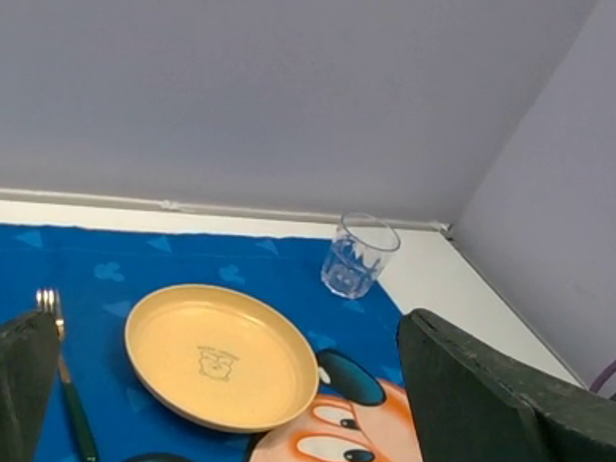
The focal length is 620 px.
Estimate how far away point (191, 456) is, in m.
0.530
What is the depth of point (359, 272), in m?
0.793
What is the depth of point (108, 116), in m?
0.747
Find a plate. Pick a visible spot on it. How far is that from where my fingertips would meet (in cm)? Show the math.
Where the fingertips would meet: pixel (227, 318), depth ~ 14.9 cm
Plate: pixel (218, 356), depth ~ 63.1 cm
Forward = object depth - fingertip depth = 63.1 - 14.9 = 48.2 cm
Right of the fingertips ~ -2.8 cm
Down from the fingertips ~ 9.1 cm
Straight-line distance = sqrt(forward**2 + right**2 + down**2) = sqrt(48.2**2 + (-2.8)**2 + 9.1**2) = 49.1 cm
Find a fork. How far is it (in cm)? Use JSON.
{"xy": [48, 297], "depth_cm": 61.8}
